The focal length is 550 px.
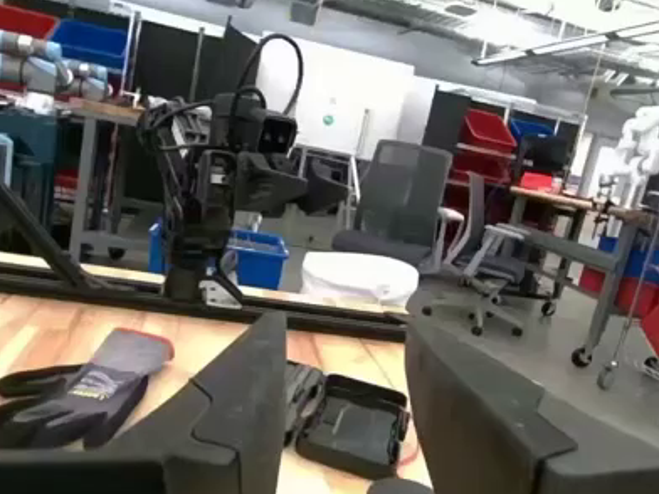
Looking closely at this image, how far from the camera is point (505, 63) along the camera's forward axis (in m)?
5.463

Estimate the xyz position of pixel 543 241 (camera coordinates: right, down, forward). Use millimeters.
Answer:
(1380, -39, 3609)

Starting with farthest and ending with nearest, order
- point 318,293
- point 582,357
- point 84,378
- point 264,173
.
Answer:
1. point 582,357
2. point 318,293
3. point 264,173
4. point 84,378

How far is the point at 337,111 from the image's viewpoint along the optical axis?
4668mm

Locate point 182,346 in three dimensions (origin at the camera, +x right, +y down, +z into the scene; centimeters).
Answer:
(-17.8, 12.0, 64.7)

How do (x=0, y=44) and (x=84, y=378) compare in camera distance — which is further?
(x=0, y=44)

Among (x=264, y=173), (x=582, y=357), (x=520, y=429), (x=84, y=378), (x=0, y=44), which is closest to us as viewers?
(x=520, y=429)

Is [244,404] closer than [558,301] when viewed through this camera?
Yes

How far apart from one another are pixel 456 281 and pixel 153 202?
7.368 ft

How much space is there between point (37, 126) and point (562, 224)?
11.160 feet

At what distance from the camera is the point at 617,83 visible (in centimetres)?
546.9

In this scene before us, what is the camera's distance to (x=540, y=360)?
3.305 m

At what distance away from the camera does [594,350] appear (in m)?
3.424

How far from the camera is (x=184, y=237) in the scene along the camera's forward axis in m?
0.721

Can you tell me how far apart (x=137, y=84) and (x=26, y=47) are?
1283mm

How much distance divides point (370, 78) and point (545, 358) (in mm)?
2706

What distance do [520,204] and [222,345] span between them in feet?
12.160

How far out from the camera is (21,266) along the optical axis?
748 millimetres

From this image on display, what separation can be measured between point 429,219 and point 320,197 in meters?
2.608

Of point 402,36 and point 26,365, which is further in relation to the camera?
point 402,36

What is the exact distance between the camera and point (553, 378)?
9.994 feet

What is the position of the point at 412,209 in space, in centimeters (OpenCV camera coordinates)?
(47.8, -22.1, 321.8)

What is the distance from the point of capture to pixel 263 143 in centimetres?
61.5
